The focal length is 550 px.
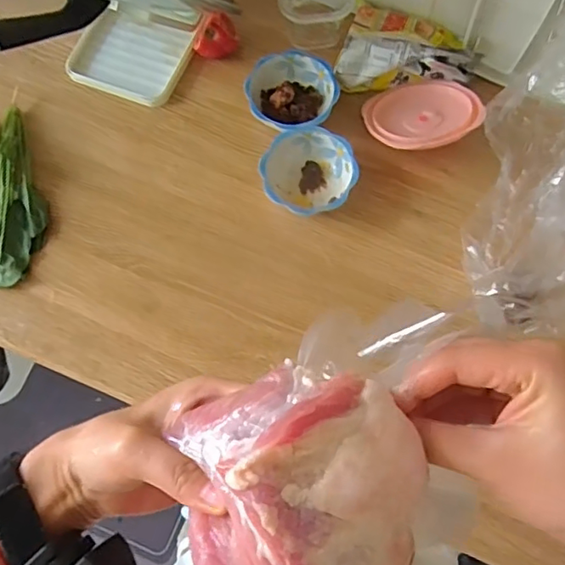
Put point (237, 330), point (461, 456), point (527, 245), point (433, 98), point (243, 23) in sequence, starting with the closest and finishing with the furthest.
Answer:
point (461, 456) < point (527, 245) < point (237, 330) < point (433, 98) < point (243, 23)

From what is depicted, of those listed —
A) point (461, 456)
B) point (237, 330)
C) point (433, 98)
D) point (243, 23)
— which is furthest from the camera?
point (243, 23)

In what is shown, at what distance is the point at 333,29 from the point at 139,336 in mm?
442

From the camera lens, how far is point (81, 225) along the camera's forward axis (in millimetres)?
652

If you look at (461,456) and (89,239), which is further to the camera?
(89,239)

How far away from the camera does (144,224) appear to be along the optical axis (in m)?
0.638

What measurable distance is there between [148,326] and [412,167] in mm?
360

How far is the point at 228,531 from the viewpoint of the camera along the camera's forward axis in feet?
0.747

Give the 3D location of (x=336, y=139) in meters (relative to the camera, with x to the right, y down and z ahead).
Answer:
(0.061, -0.160, 0.619)

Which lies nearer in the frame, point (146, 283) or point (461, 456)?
point (461, 456)

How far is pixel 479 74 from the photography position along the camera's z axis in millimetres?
675

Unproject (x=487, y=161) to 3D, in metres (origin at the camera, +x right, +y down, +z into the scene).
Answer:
(0.246, -0.145, 0.661)

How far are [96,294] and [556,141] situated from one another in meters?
0.528

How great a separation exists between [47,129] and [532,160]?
56.9cm

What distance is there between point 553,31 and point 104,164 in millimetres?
530

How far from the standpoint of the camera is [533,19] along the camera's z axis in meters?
0.605

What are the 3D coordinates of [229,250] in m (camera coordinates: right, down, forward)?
(-0.058, -0.036, 0.612)

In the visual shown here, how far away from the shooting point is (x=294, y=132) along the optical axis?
62.0cm

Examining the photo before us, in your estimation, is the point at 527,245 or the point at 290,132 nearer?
the point at 527,245

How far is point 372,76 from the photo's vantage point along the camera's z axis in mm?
646

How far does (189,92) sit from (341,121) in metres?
0.194

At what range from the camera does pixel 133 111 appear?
0.677 meters

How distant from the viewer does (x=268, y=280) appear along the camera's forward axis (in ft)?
1.978
